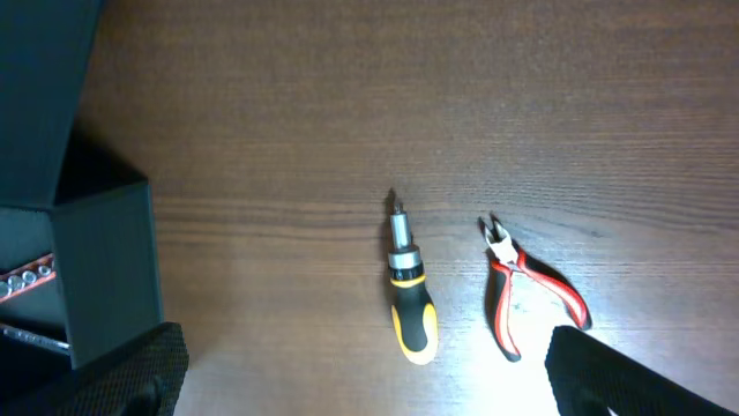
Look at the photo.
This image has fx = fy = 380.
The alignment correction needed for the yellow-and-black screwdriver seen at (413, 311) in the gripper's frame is 3.1cm to the right and 9.8cm down.
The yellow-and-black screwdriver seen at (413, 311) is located 16.5cm from the end effector's fingertips.
